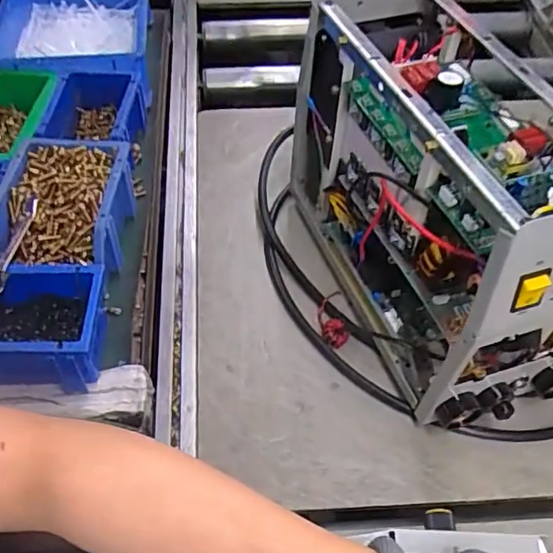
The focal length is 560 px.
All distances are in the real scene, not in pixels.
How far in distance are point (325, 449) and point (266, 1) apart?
87.4 centimetres

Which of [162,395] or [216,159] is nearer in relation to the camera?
[162,395]

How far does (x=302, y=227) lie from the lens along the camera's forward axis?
712 millimetres

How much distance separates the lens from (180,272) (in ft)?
2.183

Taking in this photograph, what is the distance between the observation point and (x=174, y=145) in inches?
32.72

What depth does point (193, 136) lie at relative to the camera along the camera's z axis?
832 millimetres

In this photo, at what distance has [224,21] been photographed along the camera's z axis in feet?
3.461

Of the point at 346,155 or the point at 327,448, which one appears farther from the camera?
the point at 346,155

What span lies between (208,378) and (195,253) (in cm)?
18.1

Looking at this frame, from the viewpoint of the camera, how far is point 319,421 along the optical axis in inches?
20.89

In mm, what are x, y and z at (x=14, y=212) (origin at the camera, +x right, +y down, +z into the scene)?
(-273, -64, 583)

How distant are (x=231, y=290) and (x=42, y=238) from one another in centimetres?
20.6

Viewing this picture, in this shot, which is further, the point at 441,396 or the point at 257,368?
the point at 257,368

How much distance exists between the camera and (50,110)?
76.9 cm

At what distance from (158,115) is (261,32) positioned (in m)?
0.339

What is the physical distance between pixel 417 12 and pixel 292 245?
278 mm

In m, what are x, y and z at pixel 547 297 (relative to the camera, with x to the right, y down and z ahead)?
(0.195, 0.017, 0.412)

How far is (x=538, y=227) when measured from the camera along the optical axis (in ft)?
1.216

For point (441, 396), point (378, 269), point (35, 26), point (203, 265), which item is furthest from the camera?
point (35, 26)

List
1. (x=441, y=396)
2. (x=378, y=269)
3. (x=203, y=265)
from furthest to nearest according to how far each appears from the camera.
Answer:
(x=203, y=265) > (x=378, y=269) > (x=441, y=396)

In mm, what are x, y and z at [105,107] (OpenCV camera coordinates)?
(-228, -219, 766)

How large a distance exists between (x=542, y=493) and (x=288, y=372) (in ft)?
0.849

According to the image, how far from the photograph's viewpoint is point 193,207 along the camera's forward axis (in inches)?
28.34
